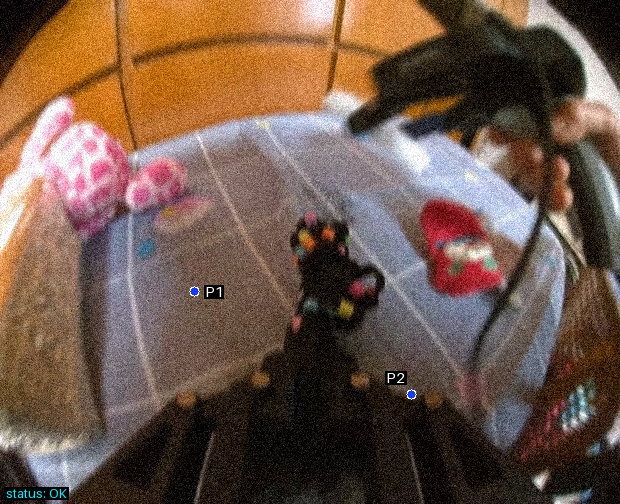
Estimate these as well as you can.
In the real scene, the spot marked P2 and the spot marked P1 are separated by 17.0 centimeters, point to point.
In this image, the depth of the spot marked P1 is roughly 16.2 centimeters.
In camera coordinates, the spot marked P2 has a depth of 13.3 centimeters.
